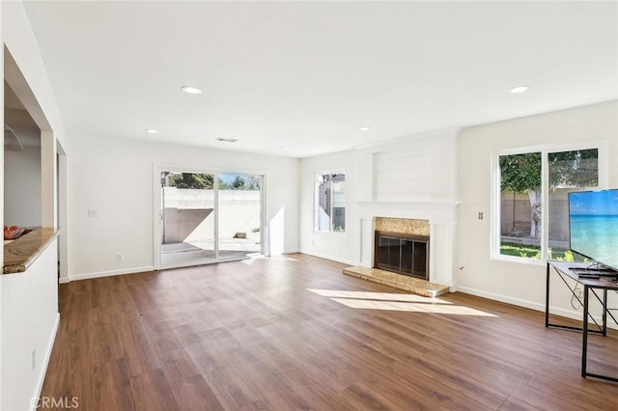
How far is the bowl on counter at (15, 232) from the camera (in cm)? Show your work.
Endpoints: (3, 230), (25, 230)
Actual size ≈ 18.3 cm
Size in the image = 25 − 3 = 22 px
Focal length ≈ 310 px
Distance from the camera = focal length × actual size / size in the image = 310 × 18.3 / 22 = 257.9 cm
